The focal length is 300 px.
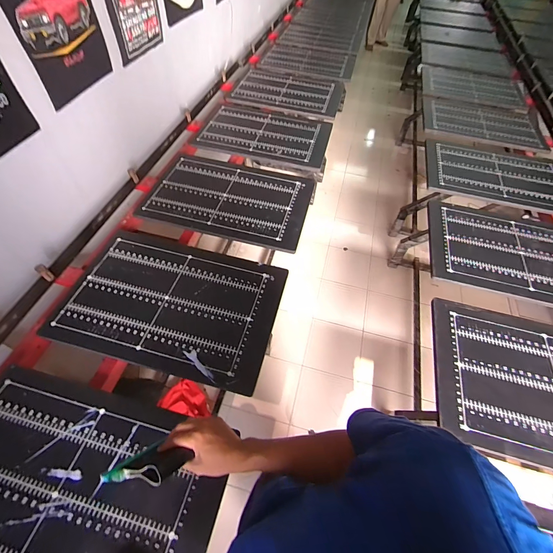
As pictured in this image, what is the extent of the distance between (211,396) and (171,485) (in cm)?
101.6

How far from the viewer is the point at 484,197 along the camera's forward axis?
139.8 cm

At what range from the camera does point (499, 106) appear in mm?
2132

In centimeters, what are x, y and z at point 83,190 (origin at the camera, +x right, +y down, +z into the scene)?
(-66.8, -29.9, 103.6)

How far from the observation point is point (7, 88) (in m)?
0.77

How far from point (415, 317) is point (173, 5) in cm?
207.4

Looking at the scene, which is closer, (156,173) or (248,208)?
(248,208)

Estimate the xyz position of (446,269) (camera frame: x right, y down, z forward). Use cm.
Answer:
(58.2, -2.4, 102.0)

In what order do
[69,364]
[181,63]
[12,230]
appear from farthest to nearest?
[181,63], [69,364], [12,230]

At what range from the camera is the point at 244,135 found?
148.0 centimetres

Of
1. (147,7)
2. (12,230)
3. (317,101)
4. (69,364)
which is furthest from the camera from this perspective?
(317,101)

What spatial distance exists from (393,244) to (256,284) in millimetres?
1892

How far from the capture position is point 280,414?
61.99 inches

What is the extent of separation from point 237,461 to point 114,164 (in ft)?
3.83

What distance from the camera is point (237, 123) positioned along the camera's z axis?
5.040 feet

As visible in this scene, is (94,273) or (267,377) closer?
(94,273)

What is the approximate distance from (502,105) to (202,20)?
2.08 meters

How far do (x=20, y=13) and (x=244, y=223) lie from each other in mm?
783

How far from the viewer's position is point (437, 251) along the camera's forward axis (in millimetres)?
1056

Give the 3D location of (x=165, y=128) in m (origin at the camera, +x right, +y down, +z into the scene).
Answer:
(-0.571, -0.763, 1.538)

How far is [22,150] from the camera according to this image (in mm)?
832

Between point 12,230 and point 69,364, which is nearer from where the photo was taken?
point 12,230

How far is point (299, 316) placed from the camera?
6.275 ft
